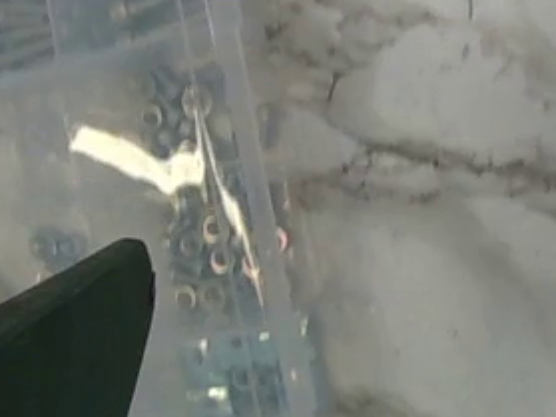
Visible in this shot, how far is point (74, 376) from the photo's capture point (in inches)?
4.82

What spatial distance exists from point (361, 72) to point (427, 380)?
116 millimetres

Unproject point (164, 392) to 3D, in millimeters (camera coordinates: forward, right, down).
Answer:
(342, -45, 75)

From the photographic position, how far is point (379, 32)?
0.280 m

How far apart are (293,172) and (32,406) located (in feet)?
0.653

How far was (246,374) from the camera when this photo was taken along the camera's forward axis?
1.063ft

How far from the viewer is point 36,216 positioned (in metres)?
0.357

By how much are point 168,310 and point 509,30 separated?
0.177m

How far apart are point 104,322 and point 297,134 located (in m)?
0.176

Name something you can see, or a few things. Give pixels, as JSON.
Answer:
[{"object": "clear plastic parts box", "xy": [100, 178]}]

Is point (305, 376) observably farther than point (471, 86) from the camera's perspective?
Yes

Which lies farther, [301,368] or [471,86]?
[301,368]

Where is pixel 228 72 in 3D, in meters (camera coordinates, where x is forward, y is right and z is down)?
(0.306, -0.019, -0.052)

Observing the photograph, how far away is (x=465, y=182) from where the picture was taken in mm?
274

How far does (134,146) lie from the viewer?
33.1cm

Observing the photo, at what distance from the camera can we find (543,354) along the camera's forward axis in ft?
0.890

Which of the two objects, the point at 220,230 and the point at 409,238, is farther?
the point at 220,230

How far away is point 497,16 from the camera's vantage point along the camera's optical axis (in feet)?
0.855
